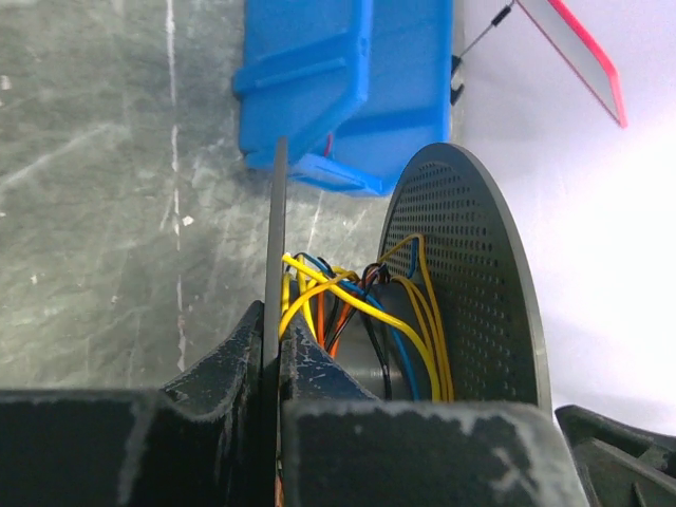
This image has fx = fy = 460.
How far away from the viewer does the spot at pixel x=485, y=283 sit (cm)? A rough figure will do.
Maybe 13 cm.
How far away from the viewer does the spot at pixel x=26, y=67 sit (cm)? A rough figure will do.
Maybe 22 cm.
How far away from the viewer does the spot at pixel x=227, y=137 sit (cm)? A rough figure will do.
Maybe 33 cm.
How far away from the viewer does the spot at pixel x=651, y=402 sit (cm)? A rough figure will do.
Maybe 73 cm.
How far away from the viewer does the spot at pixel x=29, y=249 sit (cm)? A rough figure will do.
Maybe 22 cm.
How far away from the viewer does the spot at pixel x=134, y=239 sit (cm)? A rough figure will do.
Maybe 27 cm.
